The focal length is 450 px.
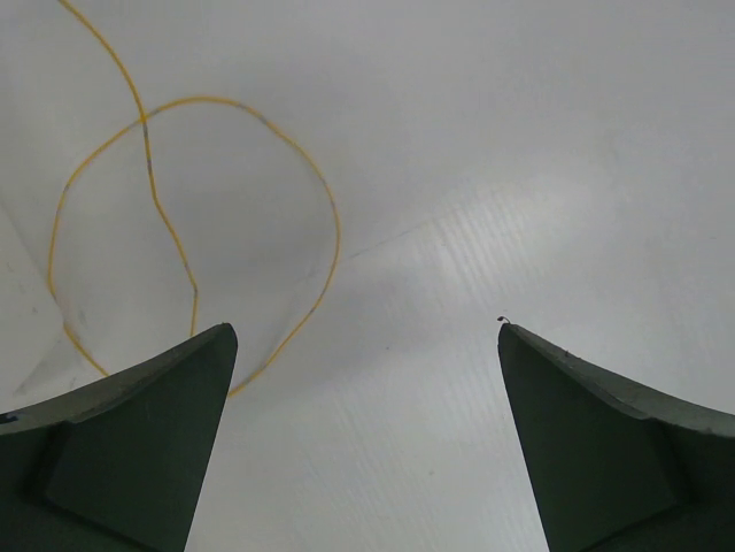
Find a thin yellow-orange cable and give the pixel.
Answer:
(334, 208)

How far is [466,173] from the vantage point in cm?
24.7

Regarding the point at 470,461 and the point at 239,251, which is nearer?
the point at 239,251

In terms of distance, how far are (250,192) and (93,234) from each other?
8.9 cm

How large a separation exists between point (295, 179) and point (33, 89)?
0.143 metres

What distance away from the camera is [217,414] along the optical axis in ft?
0.442

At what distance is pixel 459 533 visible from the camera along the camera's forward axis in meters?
0.278

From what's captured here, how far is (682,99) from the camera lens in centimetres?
24.5

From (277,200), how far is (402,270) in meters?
0.079

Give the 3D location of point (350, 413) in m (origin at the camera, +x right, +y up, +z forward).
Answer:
(-0.011, -0.076, 0.264)

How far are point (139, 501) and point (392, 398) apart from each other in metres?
0.185

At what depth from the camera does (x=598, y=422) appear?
85mm

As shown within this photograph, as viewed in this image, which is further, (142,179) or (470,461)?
(470,461)

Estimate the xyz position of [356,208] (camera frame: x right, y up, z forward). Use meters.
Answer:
(-0.008, 0.041, 0.247)

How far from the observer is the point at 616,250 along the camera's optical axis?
256mm

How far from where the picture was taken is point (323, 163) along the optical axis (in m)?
0.243

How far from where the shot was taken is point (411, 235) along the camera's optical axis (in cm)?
25.1
